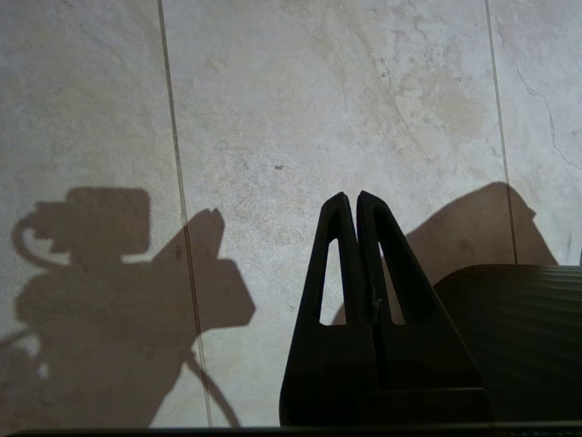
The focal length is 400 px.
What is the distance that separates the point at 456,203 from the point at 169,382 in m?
0.28

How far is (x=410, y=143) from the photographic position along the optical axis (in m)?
0.34

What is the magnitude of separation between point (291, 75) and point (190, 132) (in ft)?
0.30

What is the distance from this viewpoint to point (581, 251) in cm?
38.6

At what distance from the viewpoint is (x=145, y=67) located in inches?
11.47

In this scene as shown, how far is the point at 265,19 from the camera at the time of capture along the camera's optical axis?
315mm

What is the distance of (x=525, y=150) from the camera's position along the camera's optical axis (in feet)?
1.22

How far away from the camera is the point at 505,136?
0.37 m

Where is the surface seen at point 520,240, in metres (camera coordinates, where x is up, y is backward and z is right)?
(-0.022, -0.366, 0.223)

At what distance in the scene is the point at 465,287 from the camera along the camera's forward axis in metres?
0.30

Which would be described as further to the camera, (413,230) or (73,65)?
(413,230)

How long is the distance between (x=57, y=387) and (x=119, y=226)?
113 millimetres

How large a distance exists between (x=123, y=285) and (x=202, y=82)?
6.21 inches

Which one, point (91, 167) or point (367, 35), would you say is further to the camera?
point (367, 35)

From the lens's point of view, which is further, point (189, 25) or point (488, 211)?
point (488, 211)

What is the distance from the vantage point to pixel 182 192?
29.4 cm

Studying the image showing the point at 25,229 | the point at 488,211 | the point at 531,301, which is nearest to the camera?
the point at 531,301

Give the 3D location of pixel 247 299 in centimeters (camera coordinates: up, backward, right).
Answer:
(-6.2, -30.2, -3.3)

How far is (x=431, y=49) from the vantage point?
35.1 centimetres

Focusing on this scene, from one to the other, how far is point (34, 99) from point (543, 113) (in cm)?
43.7

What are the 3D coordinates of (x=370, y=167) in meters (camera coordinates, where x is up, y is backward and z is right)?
(0.043, -0.331, 0.068)

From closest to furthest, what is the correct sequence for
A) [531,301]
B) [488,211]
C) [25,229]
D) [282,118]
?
[531,301] → [25,229] → [282,118] → [488,211]

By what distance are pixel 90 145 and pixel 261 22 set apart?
158 mm
